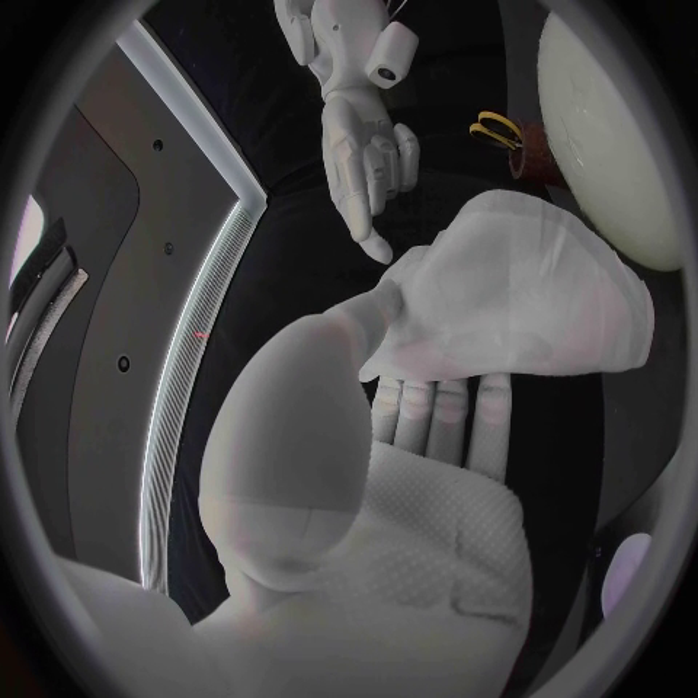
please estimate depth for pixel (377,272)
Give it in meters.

about 0.685 m

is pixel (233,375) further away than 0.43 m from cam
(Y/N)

Y

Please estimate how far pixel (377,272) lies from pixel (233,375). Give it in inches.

about 30.8 in

